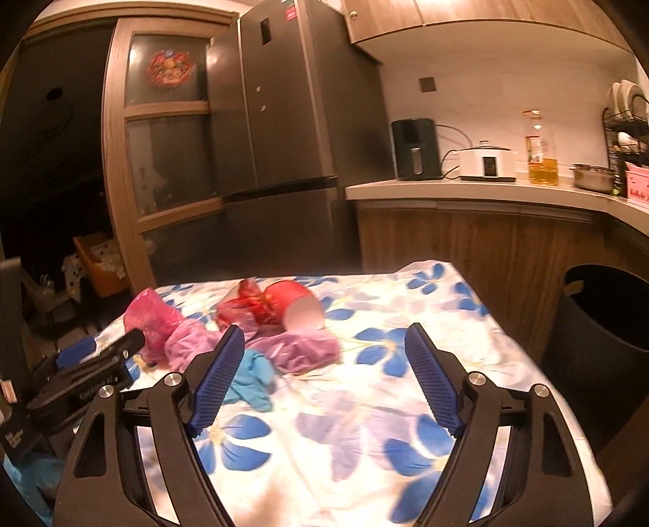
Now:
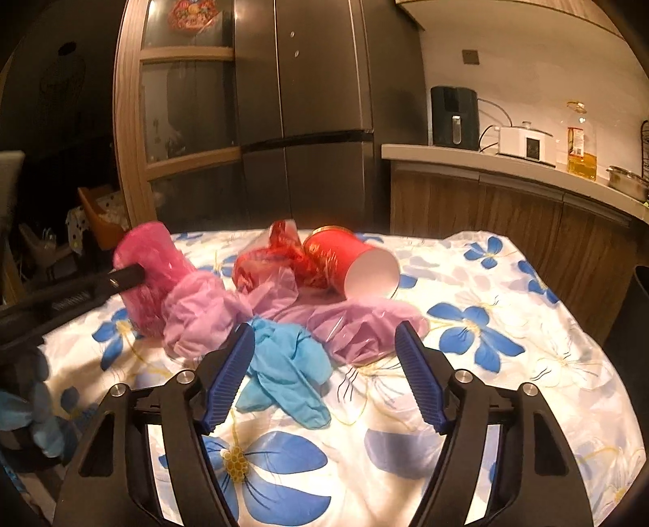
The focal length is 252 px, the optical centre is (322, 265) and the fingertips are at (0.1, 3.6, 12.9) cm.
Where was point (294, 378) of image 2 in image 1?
[251, 381]
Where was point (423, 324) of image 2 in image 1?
[337, 345]
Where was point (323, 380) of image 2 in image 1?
[268, 382]
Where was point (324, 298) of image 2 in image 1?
[278, 331]
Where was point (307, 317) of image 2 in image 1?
[261, 344]
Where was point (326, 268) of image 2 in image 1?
[276, 310]
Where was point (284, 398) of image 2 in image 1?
[245, 393]
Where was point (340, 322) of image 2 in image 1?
[280, 346]
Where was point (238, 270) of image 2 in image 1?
[218, 316]
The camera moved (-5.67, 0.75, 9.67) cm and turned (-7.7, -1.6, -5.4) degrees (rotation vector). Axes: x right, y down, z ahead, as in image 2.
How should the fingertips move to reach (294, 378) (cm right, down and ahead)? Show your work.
Same point in image 1: (251, 381)
Lens distortion: too large to triangulate
Depth ≈ 14.6 cm
Right of the camera ≈ -1.8 cm
Down from the camera ≈ 7.2 cm
Offset = (right, down, depth) - fingertips = (-1.8, 7.2, 14.6) - (0.1, 3.6, 12.9) = (-1.9, 3.6, 1.7) cm
Between the fingers? no
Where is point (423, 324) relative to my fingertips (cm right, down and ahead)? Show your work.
Same point in image 1: (337, 345)
Lens distortion: too large to triangulate
Depth ≈ 16.8 cm
Right of the camera ≈ 7.3 cm
Down from the camera ≈ 4.3 cm
Offset = (right, down, depth) - fingertips = (7.3, 4.3, 16.8) - (0.1, 3.6, 12.9) = (7.2, 0.7, 3.9) cm
Between the fingers? no
